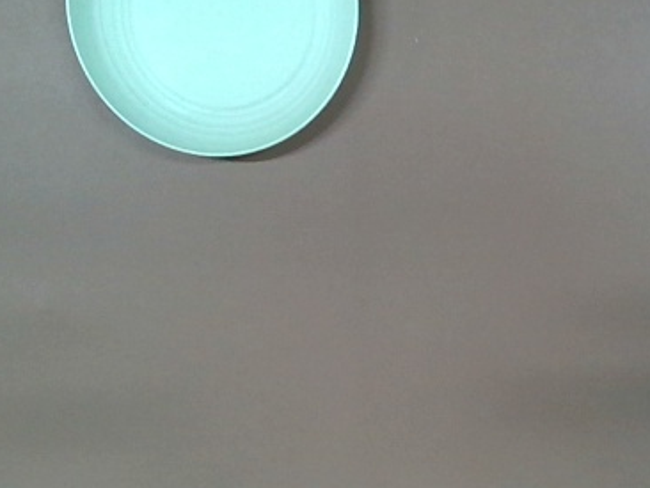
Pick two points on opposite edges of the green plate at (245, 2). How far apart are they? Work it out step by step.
True size ≈ 22.7 cm
Opposite edges: (66, 2), (357, 2)
Size in the image = 357 − 66 = 291 px
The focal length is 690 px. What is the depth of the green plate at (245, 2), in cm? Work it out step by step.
Depth = focal length × true size ÷ size in the image = 690 × 22.7 ÷ 291 = 53.8 cm
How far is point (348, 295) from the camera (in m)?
0.59
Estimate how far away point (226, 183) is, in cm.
57.7
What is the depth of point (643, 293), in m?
0.59
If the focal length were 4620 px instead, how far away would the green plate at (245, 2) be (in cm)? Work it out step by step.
Depth = focal length × true size ÷ size in the image = 4620 × 22.7 ÷ 291 = 360.4 cm
